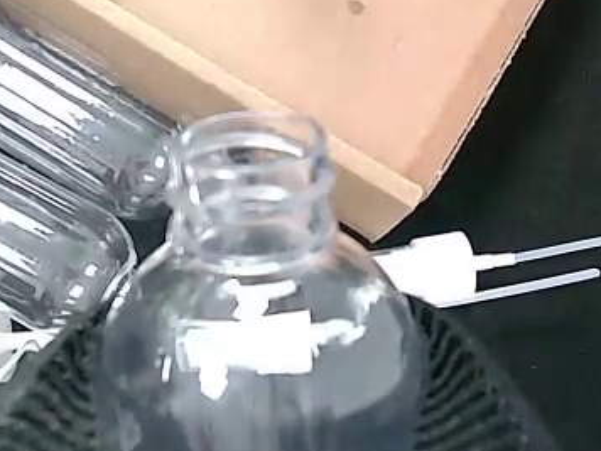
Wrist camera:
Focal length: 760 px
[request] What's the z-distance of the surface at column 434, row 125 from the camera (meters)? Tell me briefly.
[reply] Measured from the camera, the surface at column 434, row 125 is 0.278 meters away.
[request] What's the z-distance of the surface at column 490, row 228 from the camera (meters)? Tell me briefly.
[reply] Measured from the camera, the surface at column 490, row 228 is 0.273 meters away.
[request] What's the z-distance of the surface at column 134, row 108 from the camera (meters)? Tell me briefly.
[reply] Measured from the camera, the surface at column 134, row 108 is 0.248 meters away.
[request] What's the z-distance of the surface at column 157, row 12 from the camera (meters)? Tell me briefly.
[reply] Measured from the camera, the surface at column 157, row 12 is 0.275 meters away.
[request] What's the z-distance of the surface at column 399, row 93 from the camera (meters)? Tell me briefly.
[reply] Measured from the camera, the surface at column 399, row 93 is 0.280 meters away.
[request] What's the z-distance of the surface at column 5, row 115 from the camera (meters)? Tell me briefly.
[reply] Measured from the camera, the surface at column 5, row 115 is 0.244 meters away.
